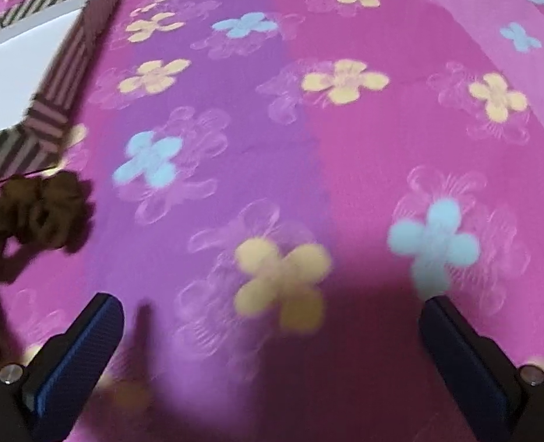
From the lens, point column 271, row 309 is about 4.9 in away.
The range from the camera to point column 505, row 56 is 7.1 in.
Between point column 121, row 102 and point column 433, row 263, the one that lies farther from the camera is point column 121, row 102.
The z-distance from the camera to point column 71, row 270 is 5.5 in.
The camera sees point column 321, row 362 at a depth of 4.4 in.
The distance separating point column 472, row 130 and point column 321, row 362 is roughly 5.1 in.
